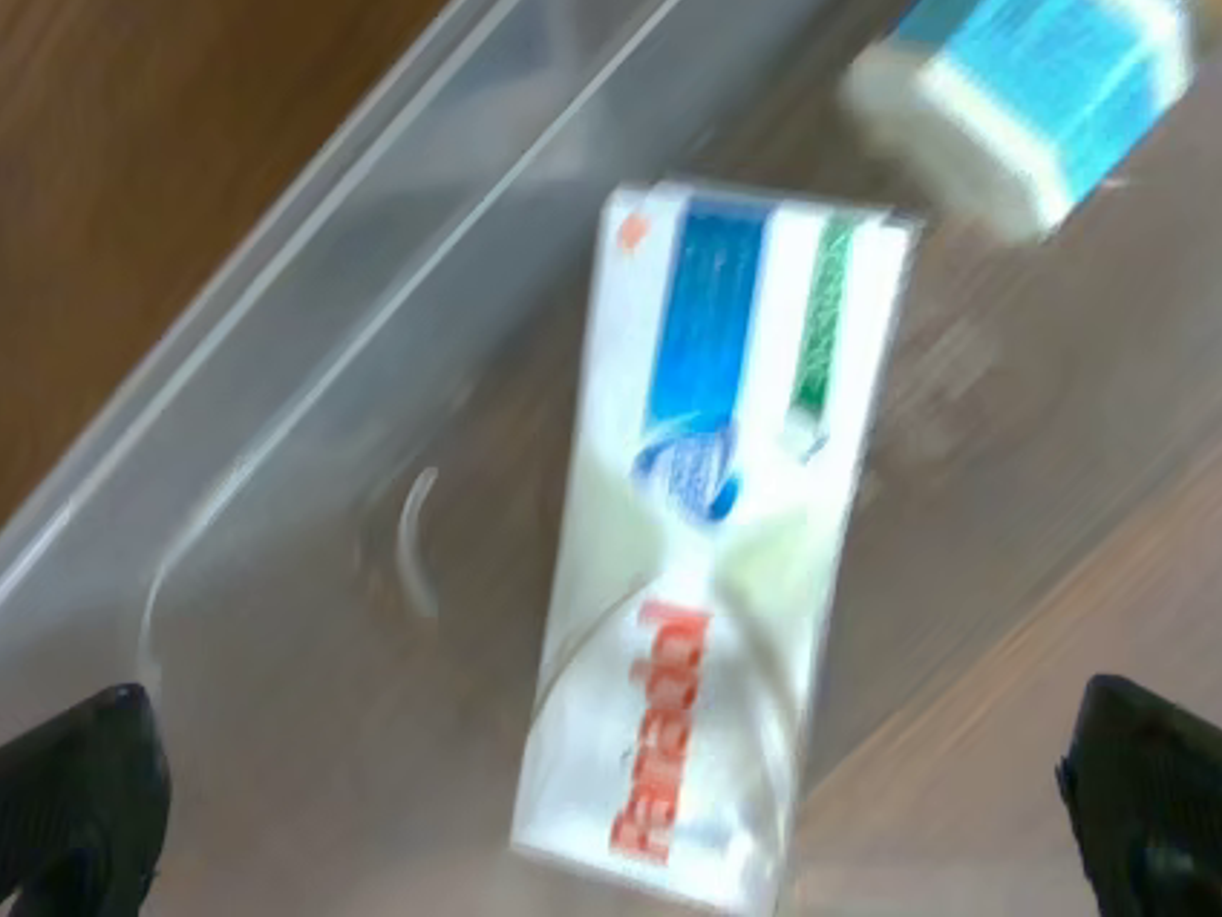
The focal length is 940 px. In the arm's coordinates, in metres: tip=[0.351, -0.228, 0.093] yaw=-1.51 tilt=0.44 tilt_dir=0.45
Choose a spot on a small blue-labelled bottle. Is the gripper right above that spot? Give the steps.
Small blue-labelled bottle: at (1041, 67)
Going straight down, the gripper lands at: (687, 583)
Offset right in the image ≈ 0.052 m
Offset up in the image ≈ 0.082 m
Image right, in the arm's axes = (cos(yaw), sin(yaw)) = (cos(-1.51), sin(-1.51)) = (0.061, -0.998)
Image up, in the arm's axes = (-sin(yaw), cos(yaw)) = (0.998, 0.061)
Move = offset right · image right + offset up · image up = 0.052 · (0.061, -0.998) + 0.082 · (0.998, 0.061) = (0.085, -0.047) m
Goal = tip + move = (0.351, -0.228) + (0.085, -0.047) = (0.436, -0.275) m
Length of the move = √(0.085² + (-0.047)²) = 0.097 m
Lined up (within 0.02 m)? 0.097 ≥ 0.02, so no
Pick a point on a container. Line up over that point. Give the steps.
Container: at (220, 373)
Going straight down, the gripper lands at: (687, 583)
Offset right in the image ≈ -0.110 m
Offset up in the image ≈ 0.034 m
Image right, in the arm's axes = (cos(yaw), sin(yaw)) = (cos(-1.51), sin(-1.51)) = (0.061, -0.998)
Image up, in the arm's axes = (-sin(yaw), cos(yaw)) = (0.998, 0.061)
Move = offset right · image right + offset up · image up = -0.110 · (0.061, -0.998) + 0.034 · (0.998, 0.061) = (0.027, 0.112) m
Goal = tip + move = (0.351, -0.228) + (0.027, 0.112) = (0.378, -0.116) m
Length of the move = √(0.027² + 0.112²) = 0.115 m
Already lined up (within 0.02 m)? 0.115 ≥ 0.02, so no
